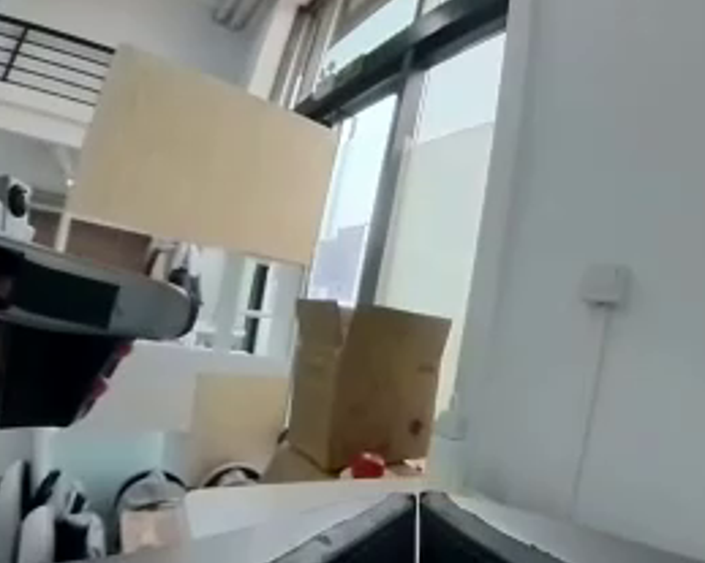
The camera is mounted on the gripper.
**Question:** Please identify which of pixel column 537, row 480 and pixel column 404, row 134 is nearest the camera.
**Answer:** pixel column 537, row 480

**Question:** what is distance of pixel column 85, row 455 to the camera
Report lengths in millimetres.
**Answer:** 1341 millimeters

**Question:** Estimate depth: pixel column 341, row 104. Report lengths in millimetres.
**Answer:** 2758 millimeters

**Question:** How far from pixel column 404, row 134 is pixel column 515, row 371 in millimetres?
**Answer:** 1529 millimeters

